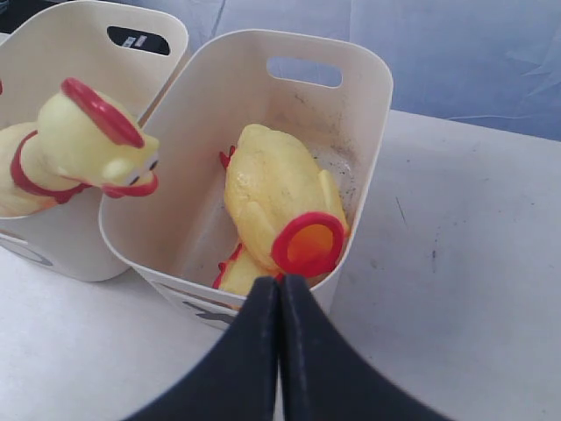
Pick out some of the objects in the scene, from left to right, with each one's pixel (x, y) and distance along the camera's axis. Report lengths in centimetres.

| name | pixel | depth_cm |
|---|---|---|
| white plastic bin | [63, 40] | 45.3 |
| white plastic bin | [177, 238] | 40.6 |
| yellow red plush toy | [286, 210] | 28.6 |

